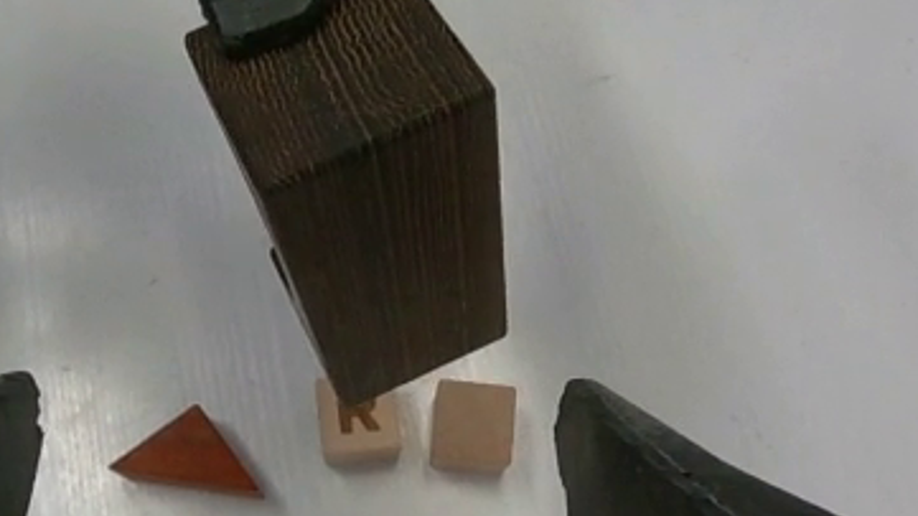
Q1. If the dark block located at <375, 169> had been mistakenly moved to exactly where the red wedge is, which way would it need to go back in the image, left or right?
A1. right

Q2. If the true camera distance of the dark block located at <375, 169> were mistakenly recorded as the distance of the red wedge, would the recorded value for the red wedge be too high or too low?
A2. too low

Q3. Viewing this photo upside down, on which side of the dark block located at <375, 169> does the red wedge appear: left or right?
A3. right

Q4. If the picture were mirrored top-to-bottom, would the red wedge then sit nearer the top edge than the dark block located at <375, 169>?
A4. yes

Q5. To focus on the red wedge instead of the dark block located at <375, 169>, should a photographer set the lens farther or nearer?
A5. farther

